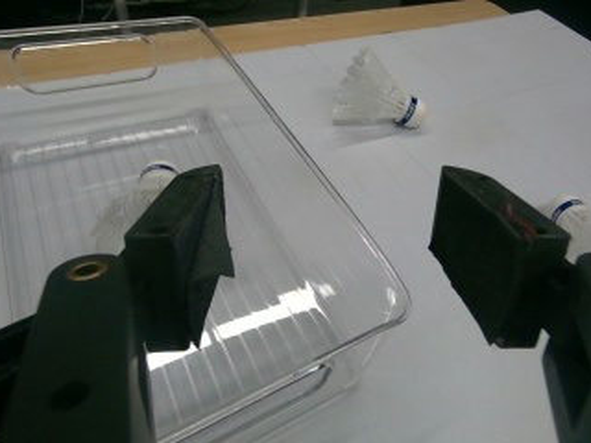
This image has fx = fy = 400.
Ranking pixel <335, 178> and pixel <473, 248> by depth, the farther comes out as pixel <335, 178>.
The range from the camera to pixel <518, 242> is 8cm.
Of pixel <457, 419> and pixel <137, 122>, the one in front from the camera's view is pixel <457, 419>.
